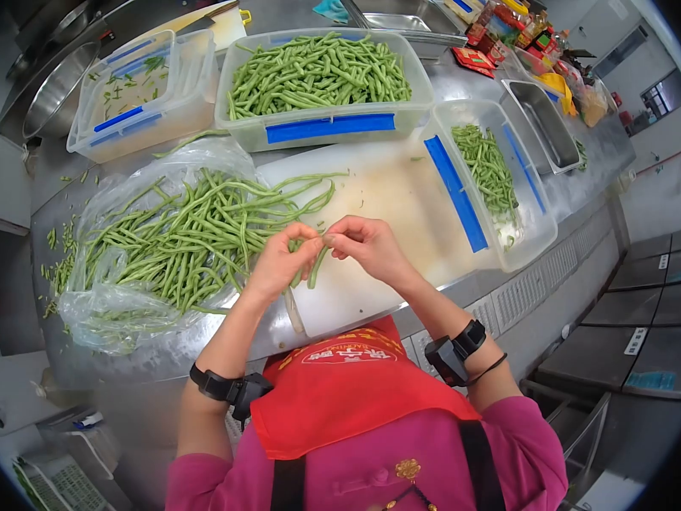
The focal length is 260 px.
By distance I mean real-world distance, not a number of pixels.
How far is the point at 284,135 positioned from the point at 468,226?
0.378 metres

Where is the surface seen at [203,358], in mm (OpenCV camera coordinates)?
(-180, 140, 295)

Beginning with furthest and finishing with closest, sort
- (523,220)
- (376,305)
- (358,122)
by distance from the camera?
1. (523,220)
2. (376,305)
3. (358,122)

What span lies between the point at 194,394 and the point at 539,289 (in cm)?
206.5

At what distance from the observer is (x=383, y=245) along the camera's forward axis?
0.316 metres

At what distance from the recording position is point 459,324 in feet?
1.047

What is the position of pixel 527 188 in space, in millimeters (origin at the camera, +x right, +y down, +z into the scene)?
(459, -154, 506)

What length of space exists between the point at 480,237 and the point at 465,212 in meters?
0.056

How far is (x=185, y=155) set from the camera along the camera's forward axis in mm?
406

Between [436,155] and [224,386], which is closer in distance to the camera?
[224,386]

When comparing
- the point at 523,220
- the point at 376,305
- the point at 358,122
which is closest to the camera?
the point at 358,122

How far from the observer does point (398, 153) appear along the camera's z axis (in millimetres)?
530

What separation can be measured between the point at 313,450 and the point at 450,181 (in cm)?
47.6

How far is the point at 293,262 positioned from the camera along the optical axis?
12.41 inches

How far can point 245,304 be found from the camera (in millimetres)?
302

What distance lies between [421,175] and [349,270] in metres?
0.262

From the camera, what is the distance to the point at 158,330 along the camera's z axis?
42.6 cm

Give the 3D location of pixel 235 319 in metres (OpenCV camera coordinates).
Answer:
(-0.129, 0.080, 0.298)

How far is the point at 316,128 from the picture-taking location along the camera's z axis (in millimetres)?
428

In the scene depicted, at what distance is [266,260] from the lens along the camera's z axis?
31.5 centimetres

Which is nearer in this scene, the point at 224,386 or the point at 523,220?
the point at 224,386

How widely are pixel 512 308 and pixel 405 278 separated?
1.592 m
